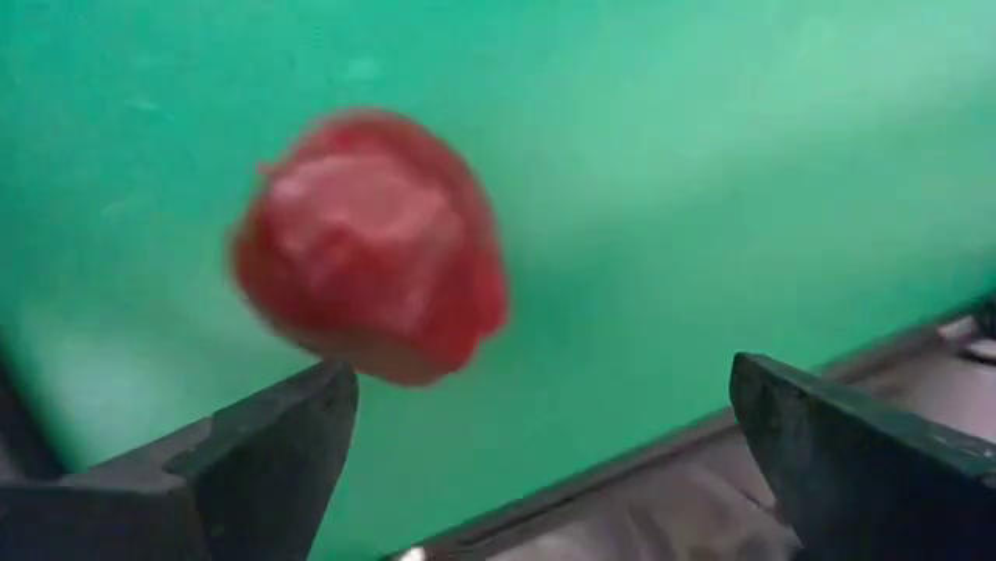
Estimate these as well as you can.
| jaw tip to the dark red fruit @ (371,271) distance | 2 inches |
